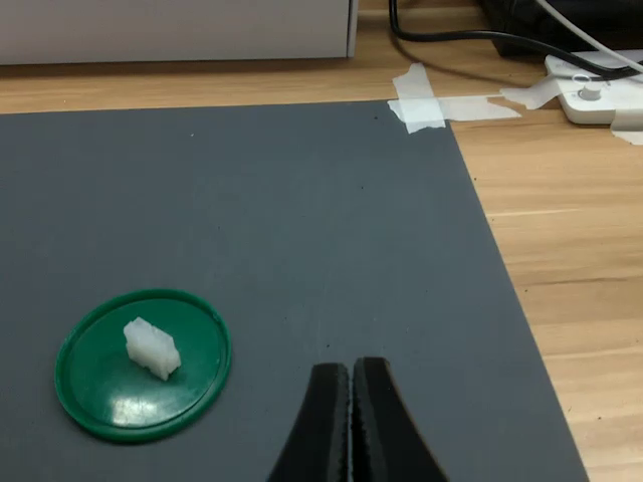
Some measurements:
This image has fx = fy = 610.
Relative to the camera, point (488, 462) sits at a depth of 28.1 centimeters.
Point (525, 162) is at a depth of 43.2 centimeters.
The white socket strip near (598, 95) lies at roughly 45.4 centimeters from the camera.
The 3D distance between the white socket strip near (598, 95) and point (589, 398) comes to 24.8 centimeters.
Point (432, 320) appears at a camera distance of 33.4 centimeters.
